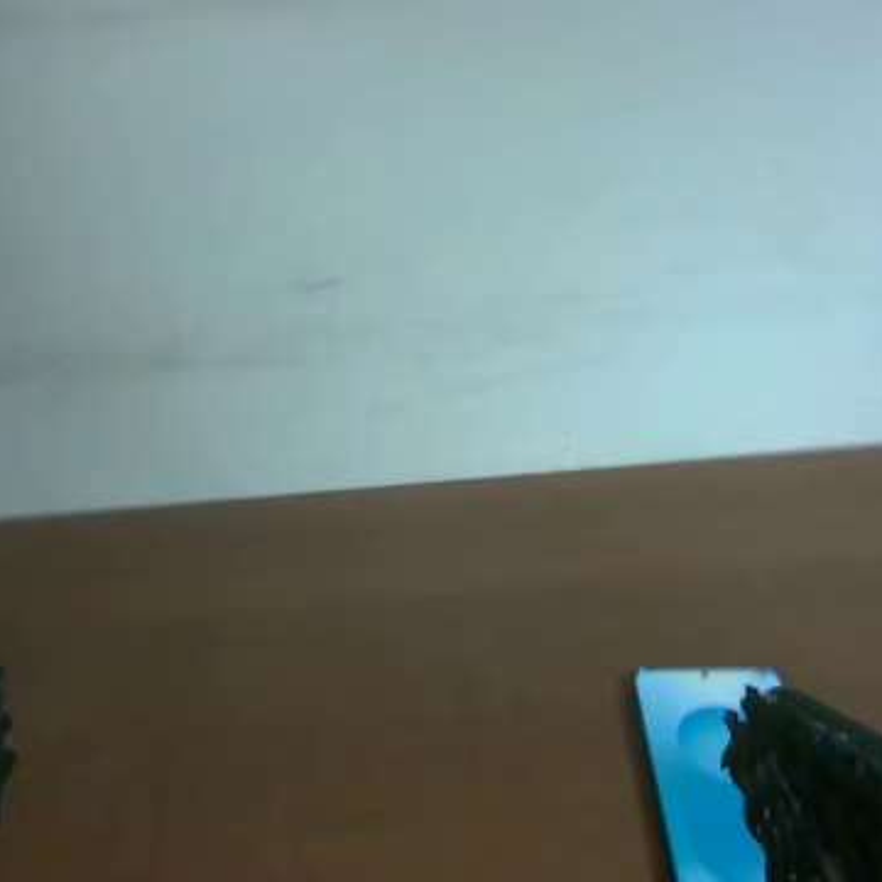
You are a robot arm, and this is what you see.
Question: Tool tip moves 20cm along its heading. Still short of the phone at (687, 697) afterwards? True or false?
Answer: true

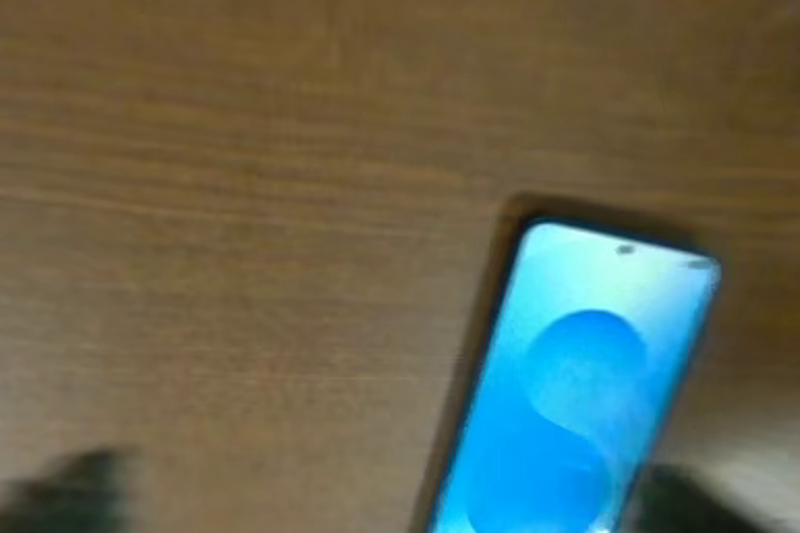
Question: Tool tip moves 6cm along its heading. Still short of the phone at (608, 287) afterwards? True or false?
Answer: true

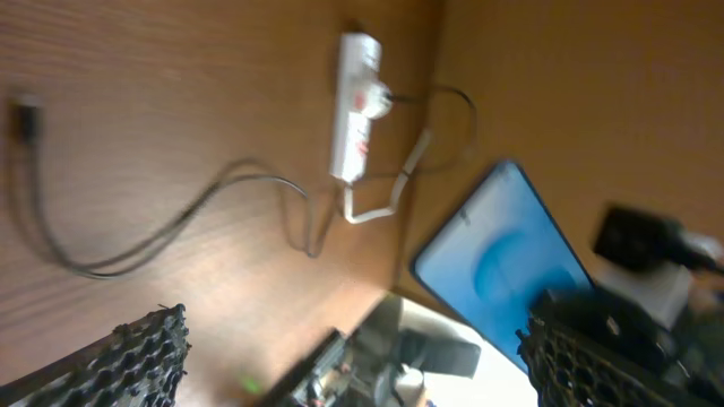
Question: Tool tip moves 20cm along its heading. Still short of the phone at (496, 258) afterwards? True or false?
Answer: false

